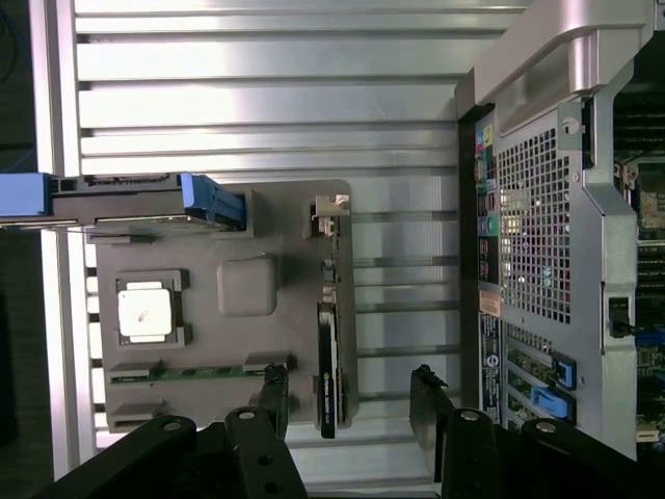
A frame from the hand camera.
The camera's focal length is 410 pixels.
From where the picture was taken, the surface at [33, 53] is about 35.0 centimetres away.
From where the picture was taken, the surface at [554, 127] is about 22.8 centimetres away.
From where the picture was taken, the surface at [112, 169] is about 35.2 centimetres away.
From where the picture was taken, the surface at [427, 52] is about 35.4 centimetres away.
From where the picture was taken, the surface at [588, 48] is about 19.7 centimetres away.
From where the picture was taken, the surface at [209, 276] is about 34.7 centimetres away.
